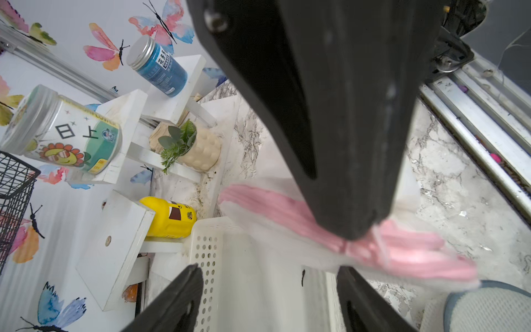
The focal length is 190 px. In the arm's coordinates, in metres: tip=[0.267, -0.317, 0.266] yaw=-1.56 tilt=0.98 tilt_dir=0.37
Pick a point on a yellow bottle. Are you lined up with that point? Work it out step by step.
Yellow bottle: pixel (176, 217)
Where the gripper would land if it went straight down: (342, 263)
Error right in the image ≈ -0.309 m
Error up in the image ≈ 0.082 m
Image right, in the arm's axes = (cos(yaw), sin(yaw)) = (cos(-1.56), sin(-1.56)) = (0.011, -1.000)
Image up, in the arm's axes = (-sin(yaw), cos(yaw)) = (1.000, 0.011)
Move = error right × image right + error up × image up = -0.309 × (0.011, -1.000) + 0.082 × (1.000, 0.011) = (0.079, 0.310) m
Target = tip + move = (0.267, -0.317) + (0.079, 0.310) = (0.346, -0.007) m
Length of the move = √(0.079² + 0.310²) = 0.320 m
Lined up (within 0.02 m)? 0.320 ≥ 0.02, so no
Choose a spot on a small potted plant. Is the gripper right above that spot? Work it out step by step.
Small potted plant: pixel (192, 147)
Where the gripper would land if it went straight down: (342, 263)
Error right in the image ≈ -0.269 m
Error up in the image ≈ 0.221 m
Image right, in the arm's axes = (cos(yaw), sin(yaw)) = (cos(-1.56), sin(-1.56)) = (0.011, -1.000)
Image up, in the arm's axes = (-sin(yaw), cos(yaw)) = (1.000, 0.011)
Move = error right × image right + error up × image up = -0.269 × (0.011, -1.000) + 0.221 × (1.000, 0.011) = (0.218, 0.271) m
Target = tip + move = (0.267, -0.317) + (0.218, 0.271) = (0.485, -0.046) m
Length of the move = √(0.218² + 0.271²) = 0.348 m
Lined up (within 0.02 m)? 0.348 ≥ 0.02, so no
